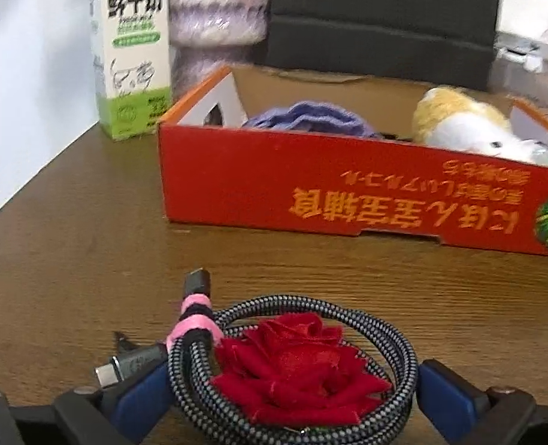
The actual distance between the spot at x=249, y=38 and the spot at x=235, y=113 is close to 9cm.
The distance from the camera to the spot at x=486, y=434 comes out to 7cm.
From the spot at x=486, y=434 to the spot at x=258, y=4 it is 47cm.
